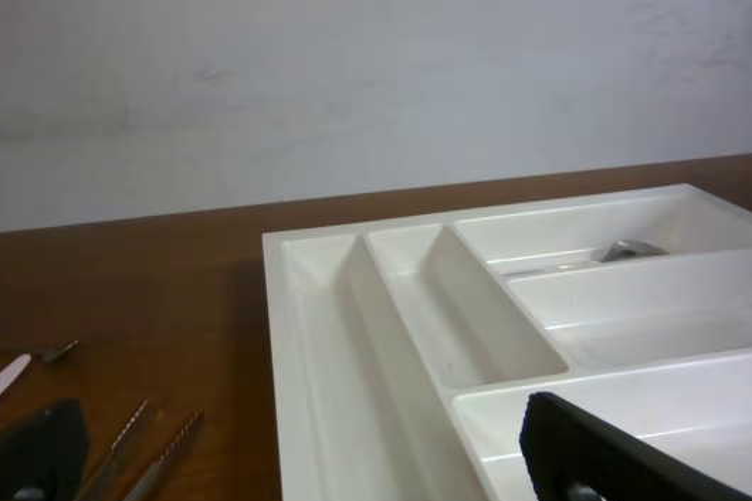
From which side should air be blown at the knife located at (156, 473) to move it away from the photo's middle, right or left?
right
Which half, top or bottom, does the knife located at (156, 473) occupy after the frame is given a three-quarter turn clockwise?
bottom
